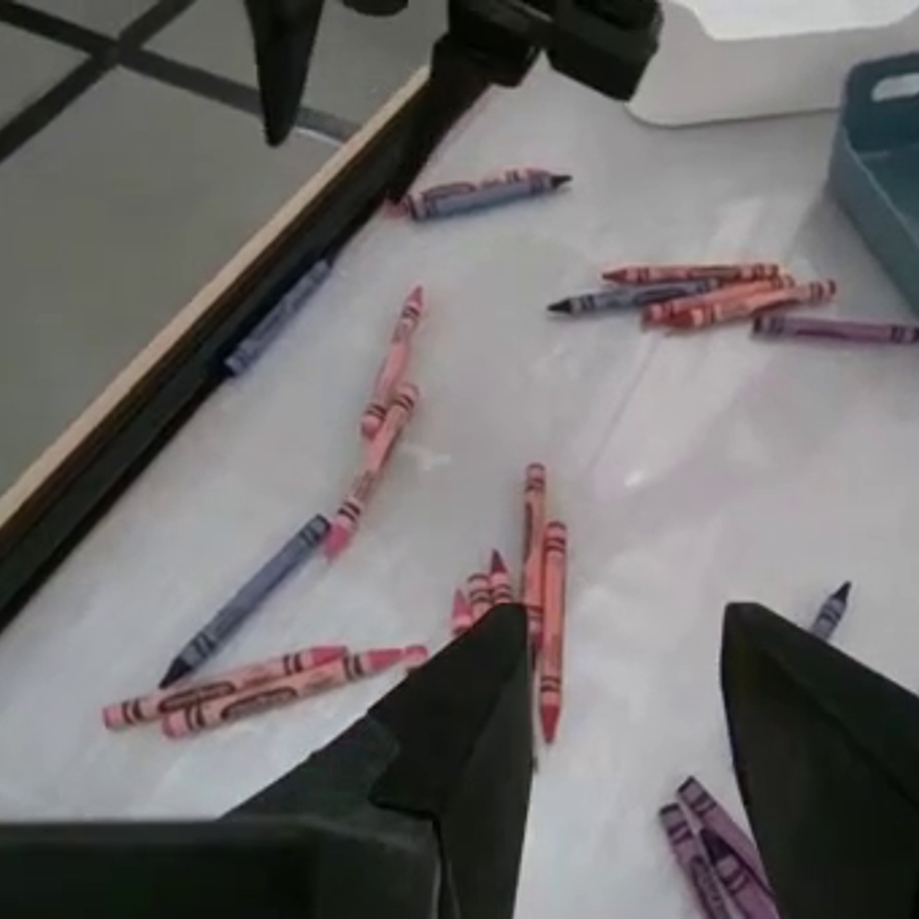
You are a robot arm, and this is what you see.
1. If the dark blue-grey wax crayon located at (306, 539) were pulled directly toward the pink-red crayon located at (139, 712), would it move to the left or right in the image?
left
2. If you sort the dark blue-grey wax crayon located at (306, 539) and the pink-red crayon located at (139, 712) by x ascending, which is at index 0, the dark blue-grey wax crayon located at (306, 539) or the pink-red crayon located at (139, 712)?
the pink-red crayon
